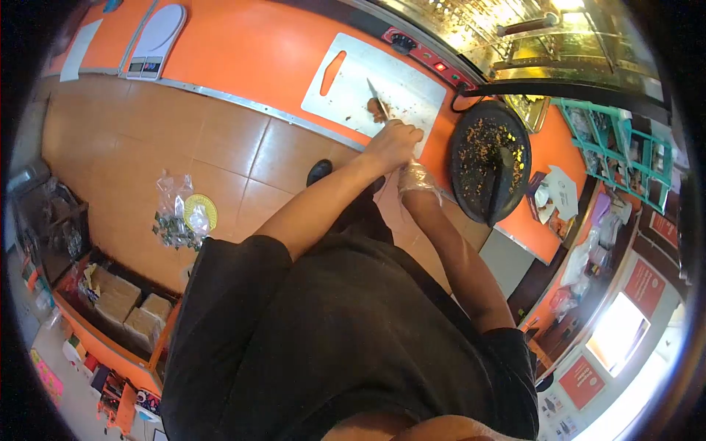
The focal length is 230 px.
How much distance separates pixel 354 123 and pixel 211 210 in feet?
3.795

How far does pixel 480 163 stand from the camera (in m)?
0.522

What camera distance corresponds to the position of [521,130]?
19.42 inches

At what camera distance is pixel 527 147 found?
0.512 meters

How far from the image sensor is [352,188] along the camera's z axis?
377 mm

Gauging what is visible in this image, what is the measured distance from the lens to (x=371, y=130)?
0.465 meters

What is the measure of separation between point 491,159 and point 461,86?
8.80 inches

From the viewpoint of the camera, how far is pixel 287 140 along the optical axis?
1.155 m

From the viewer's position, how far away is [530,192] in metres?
0.598

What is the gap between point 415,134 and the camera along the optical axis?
406mm

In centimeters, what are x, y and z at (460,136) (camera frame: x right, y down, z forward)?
(26.7, -21.6, 47.1)

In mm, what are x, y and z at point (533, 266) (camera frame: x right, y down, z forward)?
(1186, 268, 1092)

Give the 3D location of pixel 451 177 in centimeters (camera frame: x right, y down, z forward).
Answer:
(24.3, -11.7, 49.8)

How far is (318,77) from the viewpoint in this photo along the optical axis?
397 millimetres
